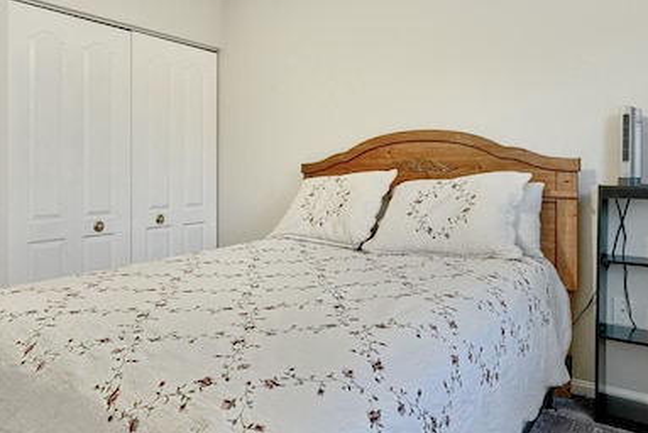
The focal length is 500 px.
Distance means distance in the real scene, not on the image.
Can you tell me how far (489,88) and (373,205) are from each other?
2.95 ft

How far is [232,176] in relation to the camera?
151 inches

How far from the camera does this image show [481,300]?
1663 millimetres

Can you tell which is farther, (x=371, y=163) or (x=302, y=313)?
(x=371, y=163)

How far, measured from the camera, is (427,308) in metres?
1.49

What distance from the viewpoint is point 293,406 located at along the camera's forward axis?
0.93 metres

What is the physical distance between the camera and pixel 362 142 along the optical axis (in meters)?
3.12

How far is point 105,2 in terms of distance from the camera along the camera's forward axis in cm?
298

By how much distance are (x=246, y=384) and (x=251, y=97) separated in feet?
9.81

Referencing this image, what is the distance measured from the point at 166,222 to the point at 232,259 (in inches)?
56.4

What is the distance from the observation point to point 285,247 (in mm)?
2597

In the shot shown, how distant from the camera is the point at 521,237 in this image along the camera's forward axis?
2362mm

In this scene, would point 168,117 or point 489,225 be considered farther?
point 168,117

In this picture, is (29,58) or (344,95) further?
(344,95)

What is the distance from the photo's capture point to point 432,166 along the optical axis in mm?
2832

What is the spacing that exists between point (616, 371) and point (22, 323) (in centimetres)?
248

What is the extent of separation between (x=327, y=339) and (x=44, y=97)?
2400 mm

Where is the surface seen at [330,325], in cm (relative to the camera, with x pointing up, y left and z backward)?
(-28, -2, -134)

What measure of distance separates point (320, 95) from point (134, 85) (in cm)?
123

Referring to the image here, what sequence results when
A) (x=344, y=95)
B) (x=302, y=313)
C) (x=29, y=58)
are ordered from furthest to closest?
1. (x=344, y=95)
2. (x=29, y=58)
3. (x=302, y=313)

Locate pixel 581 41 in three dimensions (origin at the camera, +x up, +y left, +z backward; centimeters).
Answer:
(86, -126, -243)

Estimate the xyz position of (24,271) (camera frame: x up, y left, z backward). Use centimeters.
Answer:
(-29, 164, -276)

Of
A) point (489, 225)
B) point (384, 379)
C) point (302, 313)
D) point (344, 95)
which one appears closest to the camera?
point (384, 379)
